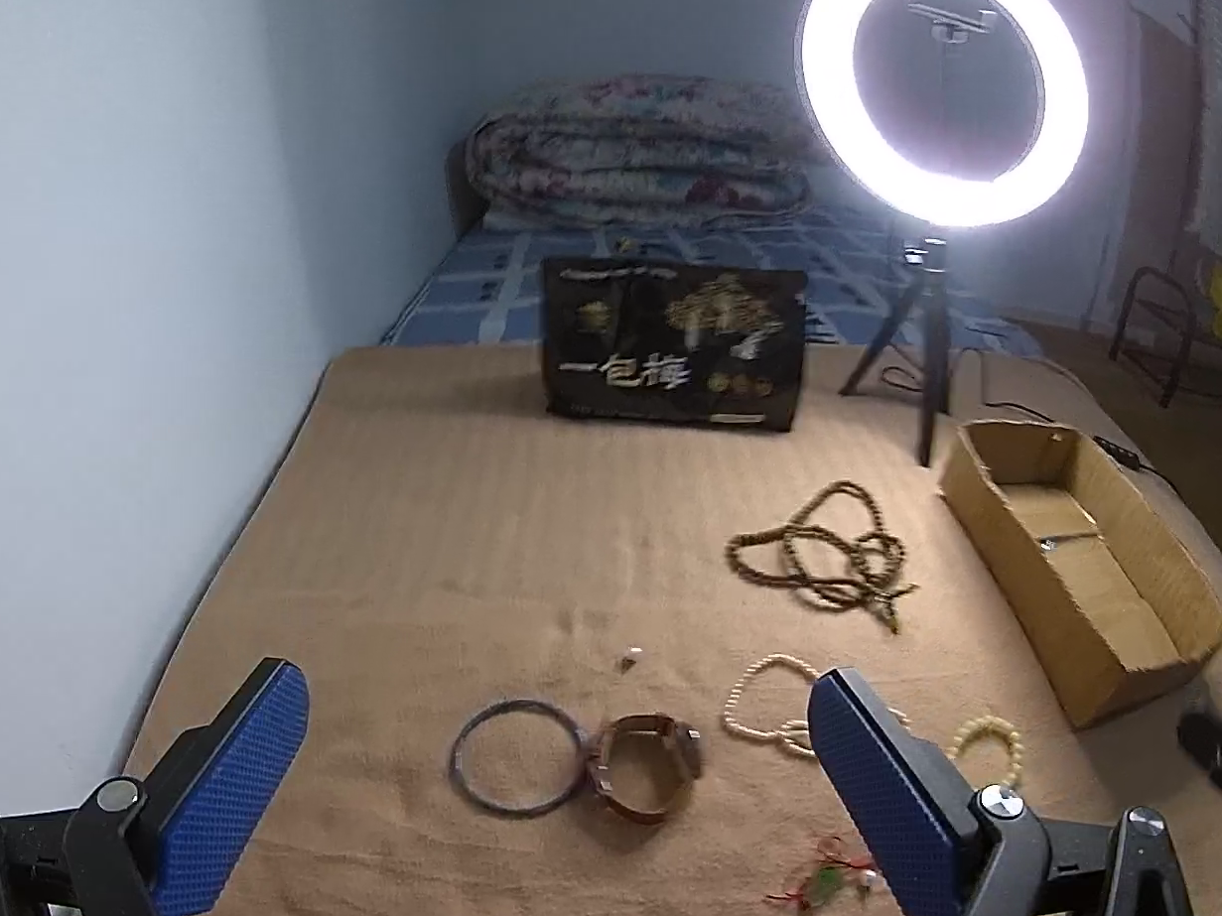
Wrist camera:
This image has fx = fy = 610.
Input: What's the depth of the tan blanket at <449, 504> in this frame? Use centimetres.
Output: 47.1
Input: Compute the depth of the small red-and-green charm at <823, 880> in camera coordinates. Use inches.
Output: 9.1
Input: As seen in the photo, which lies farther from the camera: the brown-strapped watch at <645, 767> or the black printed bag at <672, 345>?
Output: black printed bag
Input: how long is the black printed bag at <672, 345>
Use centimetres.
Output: 23.3
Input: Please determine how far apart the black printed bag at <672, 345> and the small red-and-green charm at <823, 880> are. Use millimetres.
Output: 428
